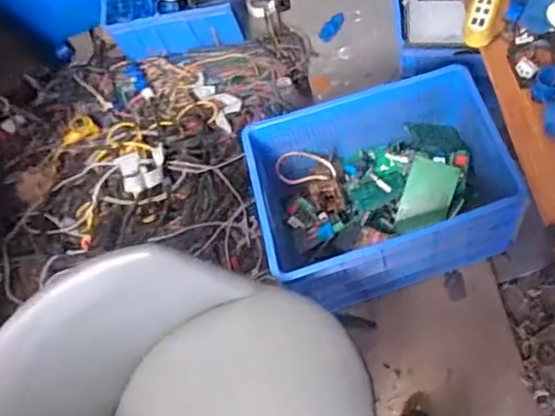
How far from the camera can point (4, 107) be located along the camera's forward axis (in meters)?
1.928

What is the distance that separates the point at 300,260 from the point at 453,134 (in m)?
0.567

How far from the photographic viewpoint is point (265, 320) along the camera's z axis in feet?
3.573

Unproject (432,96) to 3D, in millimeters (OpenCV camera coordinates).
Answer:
(447, -322, 1494)

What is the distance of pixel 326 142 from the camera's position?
62.34 inches

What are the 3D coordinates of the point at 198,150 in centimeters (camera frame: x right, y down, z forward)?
(-22.9, -18.6, 180.4)

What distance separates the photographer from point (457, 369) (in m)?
1.403

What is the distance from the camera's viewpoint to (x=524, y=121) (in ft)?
2.905

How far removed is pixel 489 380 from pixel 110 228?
117.5cm

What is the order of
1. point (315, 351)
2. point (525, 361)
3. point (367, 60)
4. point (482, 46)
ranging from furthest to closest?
point (367, 60) > point (525, 361) > point (315, 351) > point (482, 46)

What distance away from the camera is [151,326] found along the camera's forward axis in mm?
1097

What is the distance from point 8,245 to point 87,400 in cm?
95.9

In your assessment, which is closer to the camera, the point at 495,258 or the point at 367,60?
the point at 495,258

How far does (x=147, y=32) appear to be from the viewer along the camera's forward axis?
191.7 cm

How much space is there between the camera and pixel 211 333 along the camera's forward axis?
3.604 feet

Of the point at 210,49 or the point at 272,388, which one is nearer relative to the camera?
the point at 272,388

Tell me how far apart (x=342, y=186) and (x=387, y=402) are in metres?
0.586

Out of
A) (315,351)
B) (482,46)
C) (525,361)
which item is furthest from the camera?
(525,361)

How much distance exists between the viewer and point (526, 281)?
146.8cm

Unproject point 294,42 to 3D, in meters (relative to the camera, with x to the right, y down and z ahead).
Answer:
(0.071, -0.606, 1.990)

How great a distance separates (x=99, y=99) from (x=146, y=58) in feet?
0.678

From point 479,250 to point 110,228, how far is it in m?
1.083
